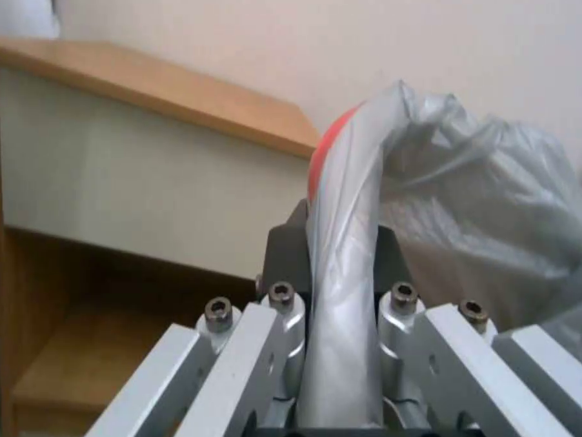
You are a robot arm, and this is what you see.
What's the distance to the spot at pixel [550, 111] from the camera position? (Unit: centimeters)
The spot at pixel [550, 111] sits about 78cm away.

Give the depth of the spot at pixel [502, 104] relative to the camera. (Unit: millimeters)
The spot at pixel [502, 104] sits about 759mm away.

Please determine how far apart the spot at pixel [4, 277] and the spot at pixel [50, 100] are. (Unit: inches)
8in or so.

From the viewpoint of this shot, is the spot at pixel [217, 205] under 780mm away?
Yes

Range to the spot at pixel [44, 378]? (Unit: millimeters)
About 496mm.

